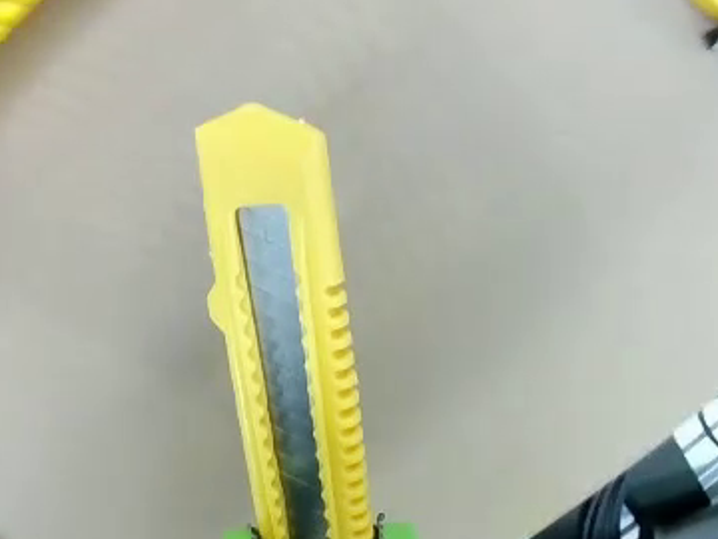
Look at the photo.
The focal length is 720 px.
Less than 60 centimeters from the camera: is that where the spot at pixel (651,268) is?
Yes.
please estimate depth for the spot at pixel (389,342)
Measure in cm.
32.7 centimeters.
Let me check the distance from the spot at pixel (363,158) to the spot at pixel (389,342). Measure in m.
About 0.084 meters apart.
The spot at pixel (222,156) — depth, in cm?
I'd say 11.5 centimeters.
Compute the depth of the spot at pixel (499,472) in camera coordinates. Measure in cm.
Somewhere near 34.8 centimeters.
